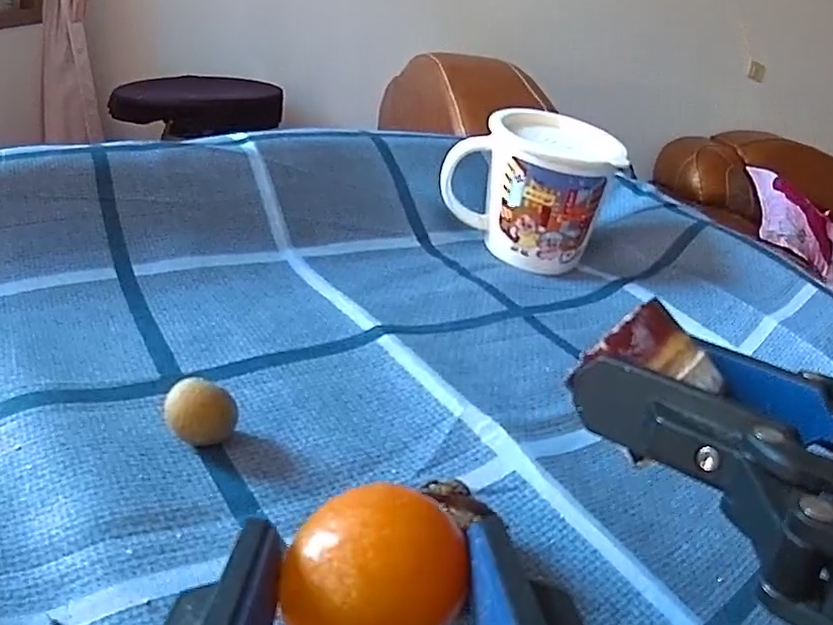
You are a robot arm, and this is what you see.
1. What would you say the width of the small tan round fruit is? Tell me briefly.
That'd be about 1.1 inches.
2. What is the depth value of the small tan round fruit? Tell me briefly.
8.7 inches.
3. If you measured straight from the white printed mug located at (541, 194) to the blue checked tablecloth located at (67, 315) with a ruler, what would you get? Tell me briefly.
11.7 inches or so.
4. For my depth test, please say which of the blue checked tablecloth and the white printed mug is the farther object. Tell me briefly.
The white printed mug is deeper.
